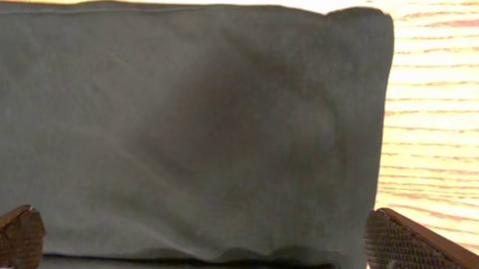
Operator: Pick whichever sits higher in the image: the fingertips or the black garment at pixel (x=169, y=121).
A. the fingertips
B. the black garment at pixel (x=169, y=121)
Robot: B. the black garment at pixel (x=169, y=121)
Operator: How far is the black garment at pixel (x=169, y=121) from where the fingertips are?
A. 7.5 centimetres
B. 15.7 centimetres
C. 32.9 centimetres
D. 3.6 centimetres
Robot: B. 15.7 centimetres
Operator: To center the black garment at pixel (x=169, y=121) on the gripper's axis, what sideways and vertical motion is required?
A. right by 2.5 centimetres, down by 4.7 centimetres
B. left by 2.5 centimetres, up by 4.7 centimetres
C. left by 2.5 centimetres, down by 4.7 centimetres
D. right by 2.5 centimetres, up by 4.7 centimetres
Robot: C. left by 2.5 centimetres, down by 4.7 centimetres
